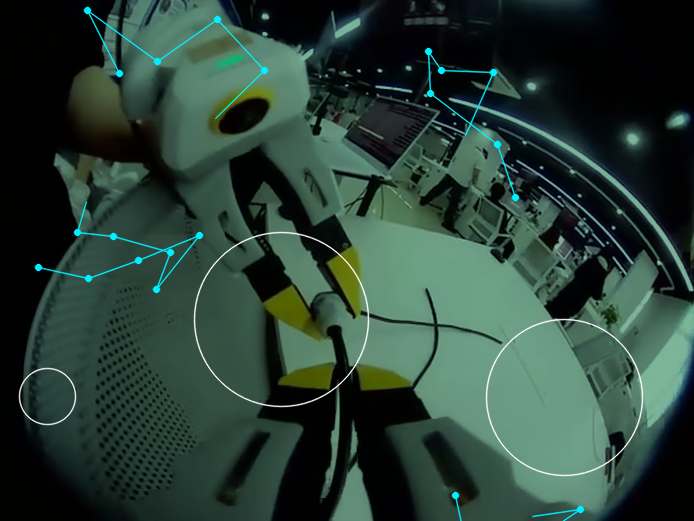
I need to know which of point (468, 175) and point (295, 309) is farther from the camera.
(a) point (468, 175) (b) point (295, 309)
a

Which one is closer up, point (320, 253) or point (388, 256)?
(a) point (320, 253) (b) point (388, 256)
a

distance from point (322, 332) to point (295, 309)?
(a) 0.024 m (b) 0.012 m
a

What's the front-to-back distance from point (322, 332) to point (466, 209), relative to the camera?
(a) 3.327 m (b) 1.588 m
a

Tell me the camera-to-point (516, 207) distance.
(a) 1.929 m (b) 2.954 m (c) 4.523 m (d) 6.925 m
b

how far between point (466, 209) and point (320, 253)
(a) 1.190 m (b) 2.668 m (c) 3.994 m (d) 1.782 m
c

